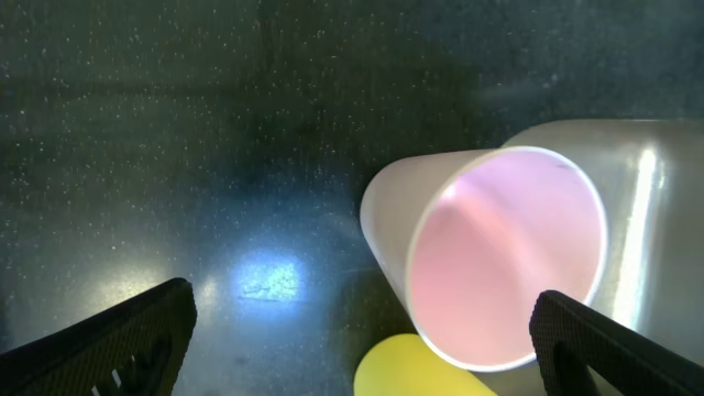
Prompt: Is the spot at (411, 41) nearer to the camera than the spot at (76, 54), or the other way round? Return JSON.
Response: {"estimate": "spot at (76, 54)"}

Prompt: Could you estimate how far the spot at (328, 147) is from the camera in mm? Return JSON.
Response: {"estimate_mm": 179}

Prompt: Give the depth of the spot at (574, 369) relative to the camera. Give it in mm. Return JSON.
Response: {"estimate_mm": 82}

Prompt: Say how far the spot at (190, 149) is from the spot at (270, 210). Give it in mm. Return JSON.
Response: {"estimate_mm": 46}

